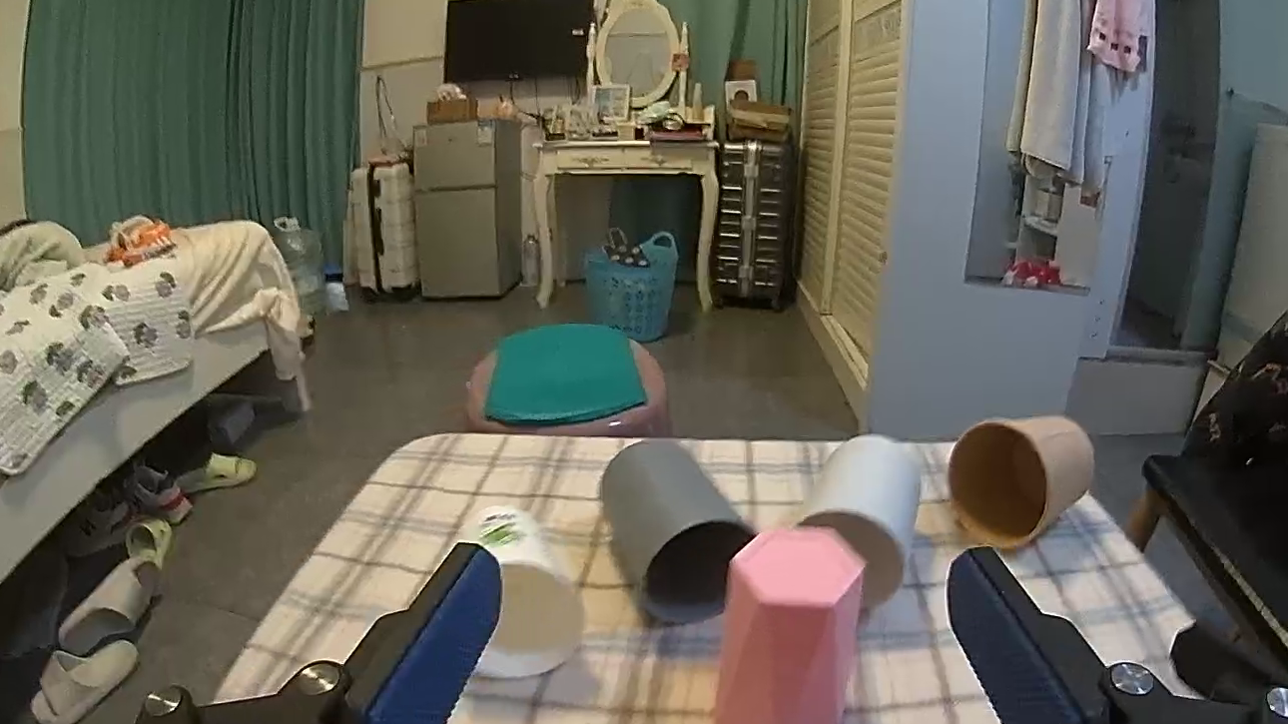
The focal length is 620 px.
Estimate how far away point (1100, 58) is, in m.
1.108
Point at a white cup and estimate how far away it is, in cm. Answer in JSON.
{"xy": [536, 635], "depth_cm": 28.2}
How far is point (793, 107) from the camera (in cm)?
263.2
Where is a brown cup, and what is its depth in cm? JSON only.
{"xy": [1019, 473], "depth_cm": 44.6}
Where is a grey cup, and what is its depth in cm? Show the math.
Location: (664, 491)
Edges: (622, 572), (718, 491)
Size in the image = √((718 - 622)² + (572 - 491)²) = 126 px
Actual size ≈ 7.0 cm
Distance = focal length × actual size / size in the image = 620 × 7.0 / 126 = 34.4 cm
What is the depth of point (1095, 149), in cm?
122.1
